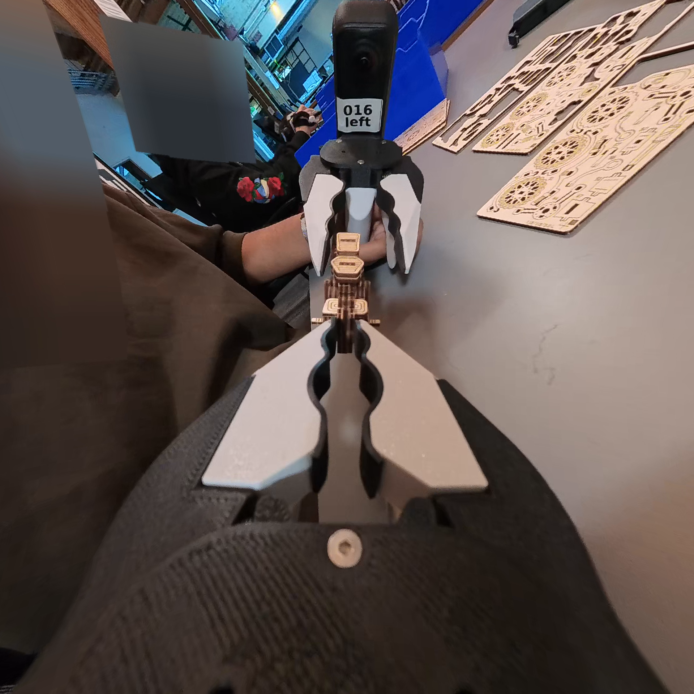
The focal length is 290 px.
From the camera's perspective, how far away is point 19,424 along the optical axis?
0.535ft

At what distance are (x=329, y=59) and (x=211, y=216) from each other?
575.1cm

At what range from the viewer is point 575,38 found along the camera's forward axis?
313 millimetres

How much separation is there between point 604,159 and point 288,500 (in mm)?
284

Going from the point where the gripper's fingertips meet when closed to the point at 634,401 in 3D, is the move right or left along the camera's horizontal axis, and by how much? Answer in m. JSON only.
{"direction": "right", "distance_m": 0.121}

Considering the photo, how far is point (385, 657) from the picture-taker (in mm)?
39

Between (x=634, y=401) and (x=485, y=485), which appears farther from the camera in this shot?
(x=634, y=401)

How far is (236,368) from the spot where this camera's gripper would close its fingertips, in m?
0.185

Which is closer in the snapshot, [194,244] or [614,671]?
[614,671]

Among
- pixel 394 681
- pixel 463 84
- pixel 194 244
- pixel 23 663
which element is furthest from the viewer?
pixel 463 84

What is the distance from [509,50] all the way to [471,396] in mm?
547

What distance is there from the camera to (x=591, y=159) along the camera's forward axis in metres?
0.207

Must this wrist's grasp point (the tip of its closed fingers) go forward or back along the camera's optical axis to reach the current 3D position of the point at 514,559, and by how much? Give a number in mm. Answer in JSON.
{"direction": "back", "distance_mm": 100}

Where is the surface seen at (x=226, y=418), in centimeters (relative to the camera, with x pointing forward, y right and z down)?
(7.9, -3.3, 1.9)

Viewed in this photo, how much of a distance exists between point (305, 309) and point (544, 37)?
1471mm

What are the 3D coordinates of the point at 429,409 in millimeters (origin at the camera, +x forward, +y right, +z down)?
(83, 24, 18)

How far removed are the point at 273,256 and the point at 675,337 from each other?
41.9 centimetres

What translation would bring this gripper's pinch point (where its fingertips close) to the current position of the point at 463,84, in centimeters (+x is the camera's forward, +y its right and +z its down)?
(31.1, 18.6, -40.4)

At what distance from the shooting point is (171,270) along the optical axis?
12.01 inches

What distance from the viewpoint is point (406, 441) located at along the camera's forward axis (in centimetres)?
7.4

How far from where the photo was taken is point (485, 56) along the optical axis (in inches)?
18.65

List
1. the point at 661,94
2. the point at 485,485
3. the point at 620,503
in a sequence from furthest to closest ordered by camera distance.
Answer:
the point at 661,94, the point at 620,503, the point at 485,485

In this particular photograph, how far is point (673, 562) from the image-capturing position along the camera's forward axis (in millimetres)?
95

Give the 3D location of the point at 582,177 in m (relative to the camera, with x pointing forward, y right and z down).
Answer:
(0.204, 0.165, -0.119)

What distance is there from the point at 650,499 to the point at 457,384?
3.63 inches

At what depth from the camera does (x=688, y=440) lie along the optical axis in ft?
0.351

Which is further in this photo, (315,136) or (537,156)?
(315,136)
